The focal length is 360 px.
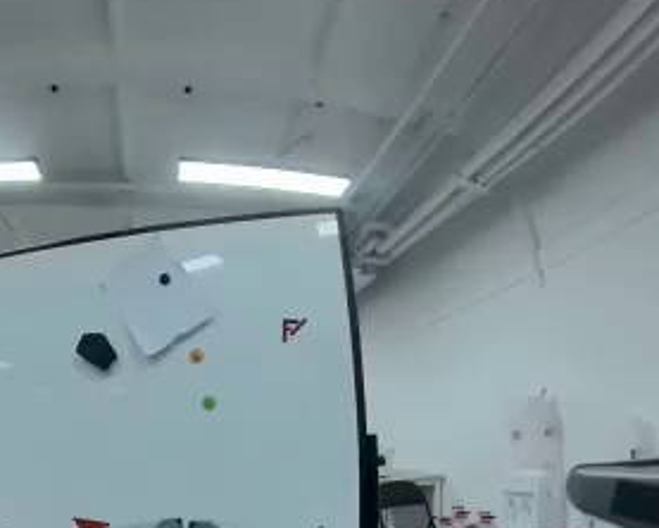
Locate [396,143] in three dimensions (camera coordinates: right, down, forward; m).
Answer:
(0.675, -1.166, 3.742)

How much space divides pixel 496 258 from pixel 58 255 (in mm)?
3404

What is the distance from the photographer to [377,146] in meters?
3.973

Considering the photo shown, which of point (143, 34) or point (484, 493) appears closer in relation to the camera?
point (143, 34)

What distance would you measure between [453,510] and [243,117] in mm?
3991

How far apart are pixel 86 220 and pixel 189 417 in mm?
4085

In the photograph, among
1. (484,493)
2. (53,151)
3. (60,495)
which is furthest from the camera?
(53,151)

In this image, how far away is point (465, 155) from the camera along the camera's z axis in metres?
3.684

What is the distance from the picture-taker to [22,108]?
246.5 centimetres

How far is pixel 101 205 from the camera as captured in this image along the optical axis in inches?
143.84

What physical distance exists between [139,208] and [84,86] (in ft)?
5.193

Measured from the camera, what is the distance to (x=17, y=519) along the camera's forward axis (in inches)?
21.56

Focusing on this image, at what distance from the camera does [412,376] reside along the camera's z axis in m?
3.959

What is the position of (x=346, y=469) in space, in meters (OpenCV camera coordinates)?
(0.063, 0.449, 0.747)

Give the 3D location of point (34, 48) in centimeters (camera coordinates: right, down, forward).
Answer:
(-209.1, -189.5, 210.9)

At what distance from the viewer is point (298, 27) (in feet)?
8.870

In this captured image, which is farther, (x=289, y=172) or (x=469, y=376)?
(x=469, y=376)

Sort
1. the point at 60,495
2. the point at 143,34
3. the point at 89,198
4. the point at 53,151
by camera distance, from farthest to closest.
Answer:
the point at 89,198, the point at 53,151, the point at 143,34, the point at 60,495

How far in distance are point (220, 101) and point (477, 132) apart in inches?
91.66

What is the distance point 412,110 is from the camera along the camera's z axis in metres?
2.611

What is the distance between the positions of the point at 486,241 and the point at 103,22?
11.974 feet

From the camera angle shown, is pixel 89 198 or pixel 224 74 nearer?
pixel 224 74

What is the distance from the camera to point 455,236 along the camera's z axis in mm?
3933
